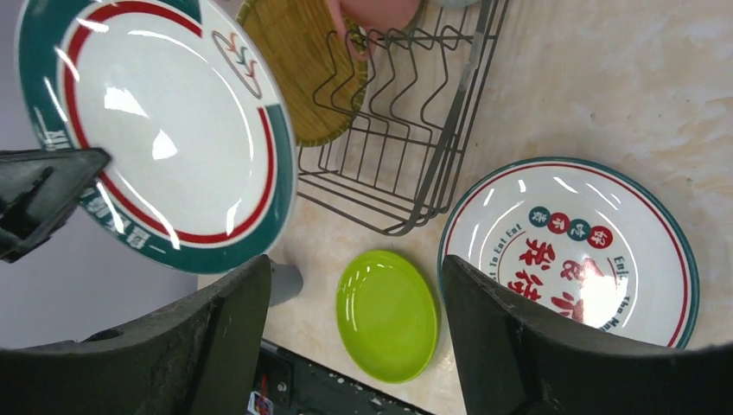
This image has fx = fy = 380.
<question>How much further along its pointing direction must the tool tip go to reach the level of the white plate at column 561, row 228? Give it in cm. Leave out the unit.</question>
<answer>11.5</answer>
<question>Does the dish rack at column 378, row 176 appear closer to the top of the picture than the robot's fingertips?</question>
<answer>yes</answer>
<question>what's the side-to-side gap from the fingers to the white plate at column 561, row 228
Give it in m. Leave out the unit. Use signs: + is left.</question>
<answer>-0.173</answer>
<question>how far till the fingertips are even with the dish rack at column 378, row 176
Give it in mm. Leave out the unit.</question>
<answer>252</answer>
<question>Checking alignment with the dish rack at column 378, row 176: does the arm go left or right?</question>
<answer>right</answer>
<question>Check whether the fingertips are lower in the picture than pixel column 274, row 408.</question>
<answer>no</answer>
